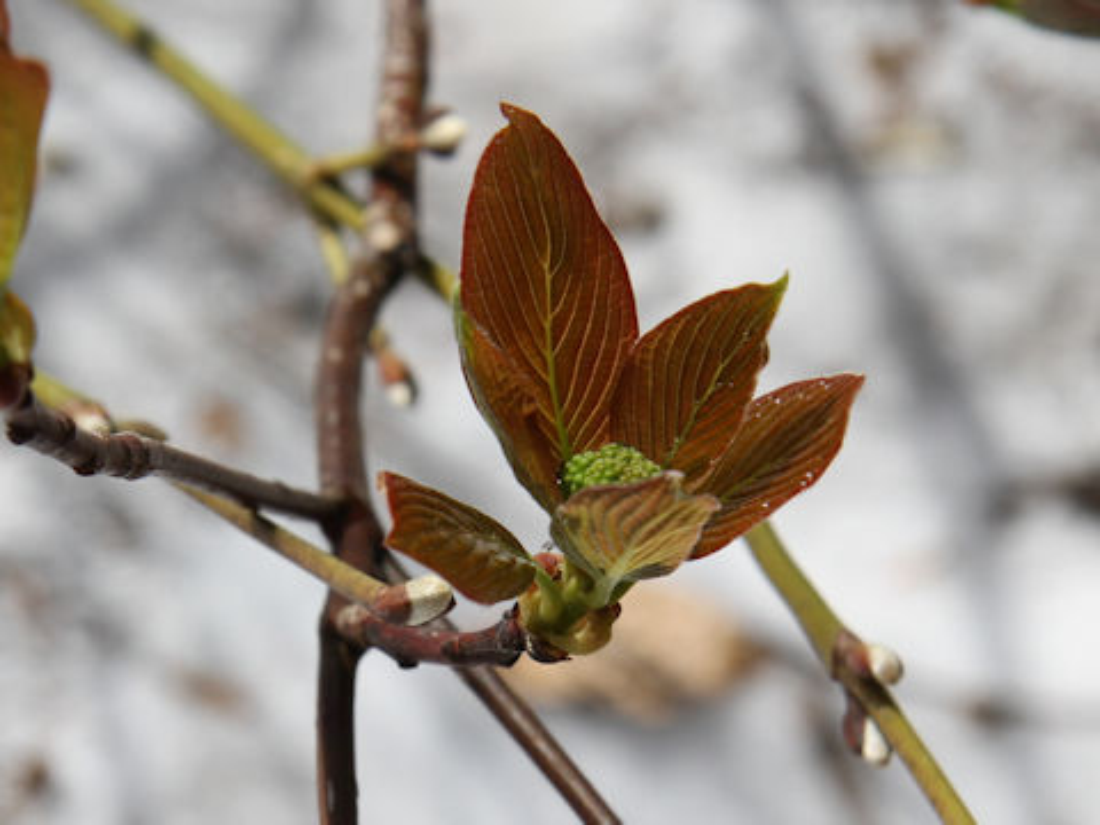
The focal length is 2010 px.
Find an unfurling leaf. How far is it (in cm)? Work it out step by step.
Location: (548, 285)
Opposite edges: (507, 106), (585, 450)
Apparent span = sqrt((585 - 507)^2 + (450 - 106)^2) = 353 px
Actual span: about 4.6 cm
Depth = focal length * actual span / apparent span = 2010 * 4.6 / 353 = 26.2 cm
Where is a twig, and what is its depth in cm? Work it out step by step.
Location: (338, 571)
Opposite edges: (177, 489), (436, 617)
Apparent span = sqrt((436 - 177)^2 + (617 - 489)^2) = 289 px
Actual span: about 3.9 cm
Depth = focal length * actual span / apparent span = 2010 * 3.9 / 289 = 27.1 cm
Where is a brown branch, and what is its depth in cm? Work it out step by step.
Location: (434, 640)
Opposite edges: (338, 629), (523, 649)
Apparent span = sqrt((523 - 338)^2 + (649 - 629)^2) = 186 px
Actual span: about 2.4 cm
Depth = focal length * actual span / apparent span = 2010 * 2.4 / 186 = 25.9 cm
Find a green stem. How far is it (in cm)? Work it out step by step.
Location: (294, 548)
Opposite edges: (175, 484), (381, 596)
Apparent span = sqrt((381 - 175)^2 + (596 - 484)^2) = 234 px
Actual span: about 3.2 cm
Depth = focal length * actual span / apparent span = 2010 * 3.2 / 234 = 27.5 cm
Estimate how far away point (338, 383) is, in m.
0.360
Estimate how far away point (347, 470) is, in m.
0.334
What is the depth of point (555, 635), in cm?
25.3
